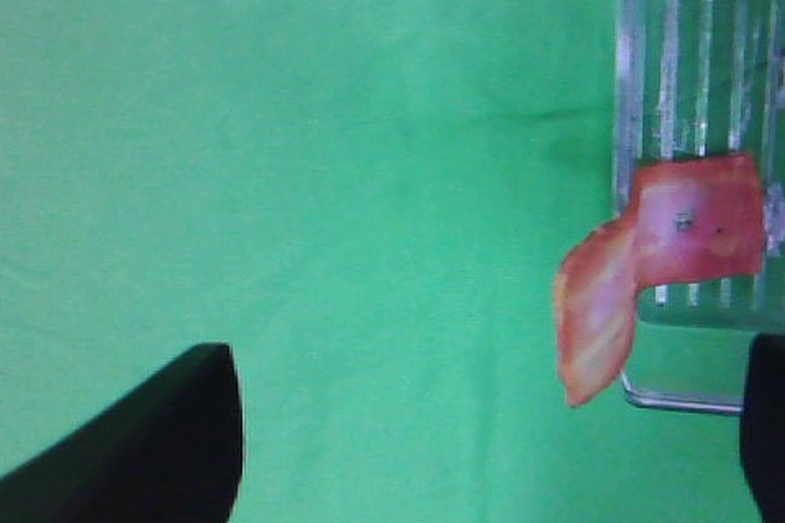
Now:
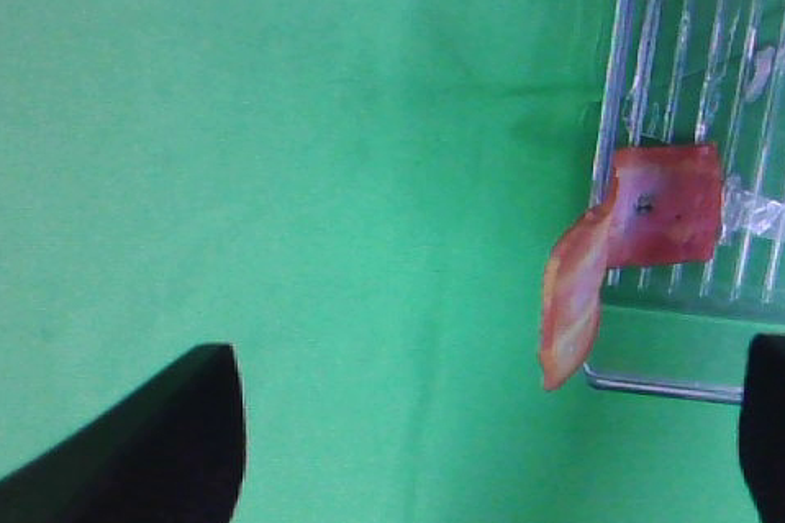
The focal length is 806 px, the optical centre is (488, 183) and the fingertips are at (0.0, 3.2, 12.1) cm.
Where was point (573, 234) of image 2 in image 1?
[582, 249]
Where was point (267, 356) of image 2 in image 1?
[335, 387]
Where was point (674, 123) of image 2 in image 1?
[706, 135]
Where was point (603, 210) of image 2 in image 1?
[620, 225]
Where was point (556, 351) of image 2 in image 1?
[578, 367]
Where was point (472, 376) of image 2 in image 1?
[531, 399]
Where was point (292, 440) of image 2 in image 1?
[364, 468]
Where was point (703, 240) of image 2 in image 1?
[749, 252]
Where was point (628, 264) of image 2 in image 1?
[674, 281]
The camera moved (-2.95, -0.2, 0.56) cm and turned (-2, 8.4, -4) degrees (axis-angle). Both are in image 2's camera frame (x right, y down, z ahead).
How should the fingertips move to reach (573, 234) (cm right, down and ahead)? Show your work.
Same point in image 1: (582, 249)
Lens distortion: small
With the camera's turn undone = (582, 249) rotated by (2, -8.4, 4) degrees = (460, 223)
Parallax in x = 460 - 573 = -113 px
Pixels from centre = 460 - 488 = -28 px
Depth = (focal length * move right - pixels from centre * move ahead) / parallax = (806 * (-2.95) - (-28) * 0.56) / (-113) = (-2377.7 - (-15.68)) / (-113) = -2362.02 / (-113) = 20.9 cm
Right of the camera = (x - centre x) * depth / focal length = (573 - 488) * 20.9 / 806 = 2.2 cm
Down from the camera = (y - centre y) * depth / focal length = (234 - 183) * 20.9 / 806 = 1.3 cm
Offset = (right, down, depth) - fingertips = (2.2, 1.3, 20.9) - (0.0, 3.2, 12.1) = (2.2, -1.9, 8.8) cm
Between the fingers? no
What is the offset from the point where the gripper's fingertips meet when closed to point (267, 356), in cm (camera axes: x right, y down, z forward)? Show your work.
Same point in image 1: (335, 387)
Lens distortion: small
With the camera's turn undone = (335, 387) rotated by (2, -8.4, 4) degrees = (196, 349)
Parallax in x = 196 - 267 = -71 px
Pixels from centre = 196 - 488 = -292 px
Depth = (focal length * move right - pixels from centre * move ahead) / parallax = (806 * (-2.95) - (-292) * 0.56) / (-71) = (-2377.7 - (-163.52)) / (-71) = -2214.18 / (-71) = 31.2 cm
Right of the camera = (x - centre x) * depth / focal length = (267 - 488) * 31.2 / 806 = -8.6 cm
Down from the camera = (y - centre y) * depth / focal length = (356 - 183) * 31.2 / 806 = 6.7 cm
Offset = (right, down, depth) - fingertips = (-8.6, 6.7, 31.2) - (0.0, 3.2, 12.1) = (-8.6, 3.5, 19.1) cm
Between the fingers? no
